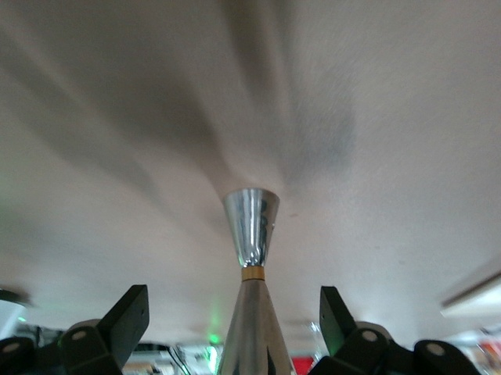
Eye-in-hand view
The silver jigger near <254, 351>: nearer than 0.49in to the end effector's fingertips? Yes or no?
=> No
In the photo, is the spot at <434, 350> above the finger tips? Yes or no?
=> No
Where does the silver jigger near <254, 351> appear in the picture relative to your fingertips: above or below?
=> Below
